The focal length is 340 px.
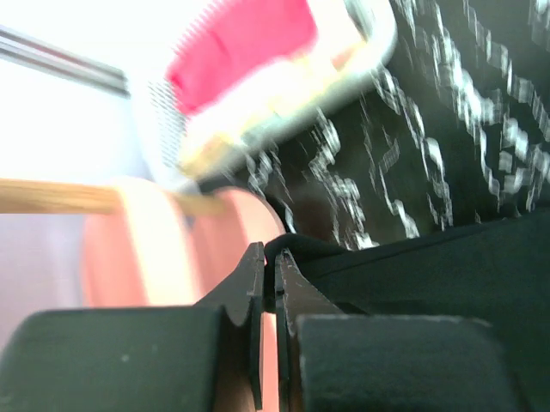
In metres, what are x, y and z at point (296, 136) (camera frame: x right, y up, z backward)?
(0.027, 0.098, -0.453)

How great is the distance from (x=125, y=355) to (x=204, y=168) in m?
0.374

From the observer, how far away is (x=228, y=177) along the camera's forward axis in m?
0.522

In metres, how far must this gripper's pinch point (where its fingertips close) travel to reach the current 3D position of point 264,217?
0.299

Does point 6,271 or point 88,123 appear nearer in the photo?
point 6,271

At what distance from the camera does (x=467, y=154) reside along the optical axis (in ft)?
1.106

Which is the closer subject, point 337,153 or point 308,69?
point 308,69

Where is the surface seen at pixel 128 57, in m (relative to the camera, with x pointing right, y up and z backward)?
(-0.224, 0.230, -0.503)

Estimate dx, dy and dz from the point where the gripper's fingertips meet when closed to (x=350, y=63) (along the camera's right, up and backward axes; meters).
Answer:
(0.068, 0.150, -0.151)

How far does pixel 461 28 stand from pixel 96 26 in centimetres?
46.3

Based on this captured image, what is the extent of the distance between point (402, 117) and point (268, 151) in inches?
7.32

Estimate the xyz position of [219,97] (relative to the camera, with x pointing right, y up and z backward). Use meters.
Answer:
(-0.065, 0.128, -0.383)

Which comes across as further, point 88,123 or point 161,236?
point 88,123

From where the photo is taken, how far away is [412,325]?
0.110 ft

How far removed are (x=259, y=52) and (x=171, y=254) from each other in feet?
0.804

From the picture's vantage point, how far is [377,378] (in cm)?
3.0

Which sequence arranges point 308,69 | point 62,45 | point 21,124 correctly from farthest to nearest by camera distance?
point 62,45, point 21,124, point 308,69

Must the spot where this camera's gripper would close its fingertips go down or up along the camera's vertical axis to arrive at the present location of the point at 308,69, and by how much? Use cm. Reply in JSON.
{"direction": "up", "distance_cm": 15.0}

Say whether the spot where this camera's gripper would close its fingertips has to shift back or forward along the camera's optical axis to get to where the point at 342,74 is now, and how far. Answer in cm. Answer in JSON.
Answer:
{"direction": "forward", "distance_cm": 15.1}

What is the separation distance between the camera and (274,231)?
439 millimetres

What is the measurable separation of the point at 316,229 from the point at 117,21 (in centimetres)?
40.2

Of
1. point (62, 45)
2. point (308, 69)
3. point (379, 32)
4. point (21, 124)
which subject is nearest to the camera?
point (379, 32)

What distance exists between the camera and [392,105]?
38.1 centimetres

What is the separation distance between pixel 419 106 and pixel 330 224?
0.170m

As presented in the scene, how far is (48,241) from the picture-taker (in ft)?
1.262

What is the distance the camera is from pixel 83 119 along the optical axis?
48.6 cm

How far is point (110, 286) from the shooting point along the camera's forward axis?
35.4 cm
